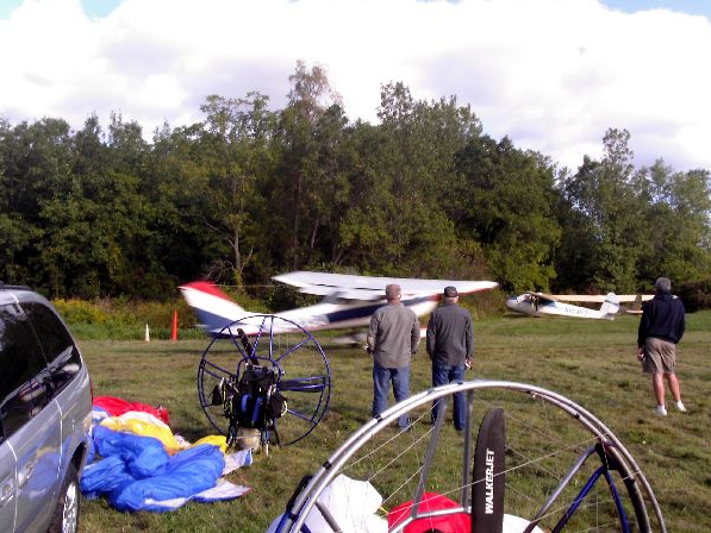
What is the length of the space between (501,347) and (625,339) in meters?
5.27

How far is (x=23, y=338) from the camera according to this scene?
13.0 feet

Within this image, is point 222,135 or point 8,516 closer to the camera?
point 8,516

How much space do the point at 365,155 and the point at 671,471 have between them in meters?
29.5

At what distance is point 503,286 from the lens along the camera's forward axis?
43.2 meters

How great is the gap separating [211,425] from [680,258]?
46.9 metres

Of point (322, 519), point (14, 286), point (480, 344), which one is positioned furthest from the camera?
point (480, 344)

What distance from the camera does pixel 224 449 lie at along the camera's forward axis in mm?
6499

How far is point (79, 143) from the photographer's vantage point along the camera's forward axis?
43.1 metres

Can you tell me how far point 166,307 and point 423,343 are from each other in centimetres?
1790

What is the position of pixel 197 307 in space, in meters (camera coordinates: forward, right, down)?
(13.07, -3.00, 0.78)

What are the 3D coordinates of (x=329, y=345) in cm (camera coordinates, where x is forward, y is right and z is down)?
(1719, -65, 197)

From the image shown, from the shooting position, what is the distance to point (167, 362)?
14.4 metres

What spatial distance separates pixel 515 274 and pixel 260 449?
37.9m

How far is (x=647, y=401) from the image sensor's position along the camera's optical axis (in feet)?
30.8

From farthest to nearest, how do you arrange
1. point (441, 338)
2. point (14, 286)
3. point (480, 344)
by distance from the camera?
point (480, 344) > point (441, 338) > point (14, 286)

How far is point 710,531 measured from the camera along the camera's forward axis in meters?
4.91

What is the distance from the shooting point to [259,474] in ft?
20.4

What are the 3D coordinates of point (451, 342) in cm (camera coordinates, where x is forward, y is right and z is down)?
(769, 107, 84)

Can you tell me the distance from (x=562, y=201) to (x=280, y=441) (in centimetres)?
4683

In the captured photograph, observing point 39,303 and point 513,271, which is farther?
point 513,271

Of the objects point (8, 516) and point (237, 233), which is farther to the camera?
point (237, 233)

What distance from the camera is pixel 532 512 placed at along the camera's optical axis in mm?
5142
